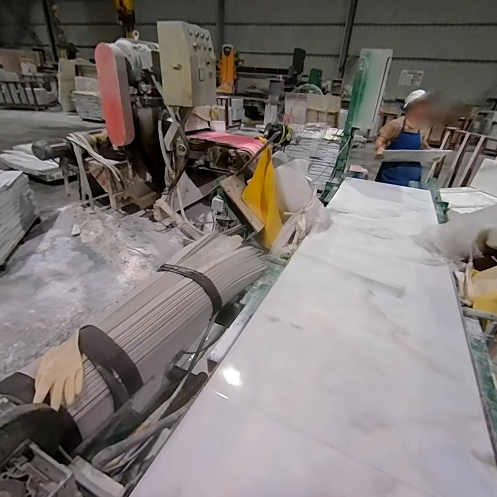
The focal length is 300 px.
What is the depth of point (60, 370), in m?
0.80
